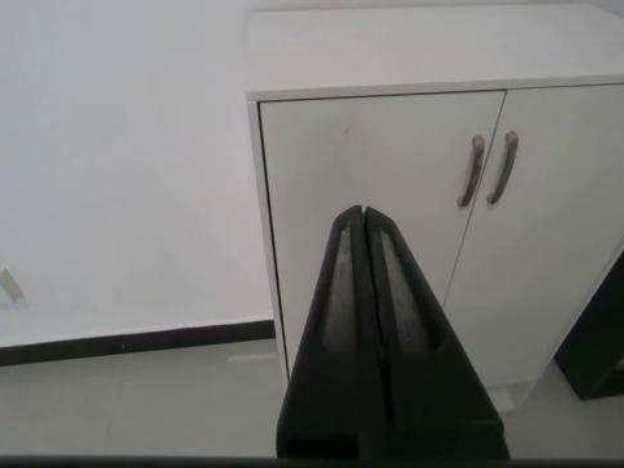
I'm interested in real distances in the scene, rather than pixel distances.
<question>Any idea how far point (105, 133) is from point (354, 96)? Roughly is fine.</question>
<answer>about 45 centimetres</answer>
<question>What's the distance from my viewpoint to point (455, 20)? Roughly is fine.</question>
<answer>about 52 centimetres</answer>
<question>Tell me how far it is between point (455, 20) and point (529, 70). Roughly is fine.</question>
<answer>about 16 centimetres</answer>
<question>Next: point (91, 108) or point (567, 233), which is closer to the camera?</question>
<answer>point (567, 233)</answer>
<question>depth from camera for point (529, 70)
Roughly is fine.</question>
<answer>about 40 centimetres</answer>
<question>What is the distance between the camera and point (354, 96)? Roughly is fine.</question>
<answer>about 37 centimetres</answer>
